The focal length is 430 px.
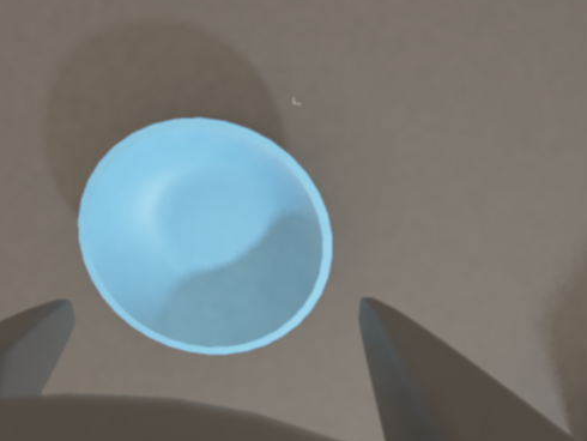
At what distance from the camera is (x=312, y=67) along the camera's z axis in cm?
14.8

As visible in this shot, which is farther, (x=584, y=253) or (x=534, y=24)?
(x=584, y=253)

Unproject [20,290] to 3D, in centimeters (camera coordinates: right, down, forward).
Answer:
(-11.7, 3.0, 18.3)

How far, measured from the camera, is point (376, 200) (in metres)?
0.163

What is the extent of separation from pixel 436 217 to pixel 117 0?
13.6 centimetres

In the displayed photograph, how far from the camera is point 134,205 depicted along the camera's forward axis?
0.157m

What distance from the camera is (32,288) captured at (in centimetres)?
18.2

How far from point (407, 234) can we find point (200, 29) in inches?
4.14

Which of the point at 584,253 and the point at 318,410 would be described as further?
the point at 318,410

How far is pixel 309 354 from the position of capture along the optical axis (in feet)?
0.617

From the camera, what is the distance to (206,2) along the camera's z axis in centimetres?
14.2

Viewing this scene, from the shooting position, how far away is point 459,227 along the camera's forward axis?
0.165 metres

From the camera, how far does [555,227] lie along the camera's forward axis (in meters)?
0.164

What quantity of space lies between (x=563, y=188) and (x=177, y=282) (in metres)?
0.150

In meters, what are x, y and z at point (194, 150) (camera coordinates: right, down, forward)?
(-0.034, -0.024, 0.149)
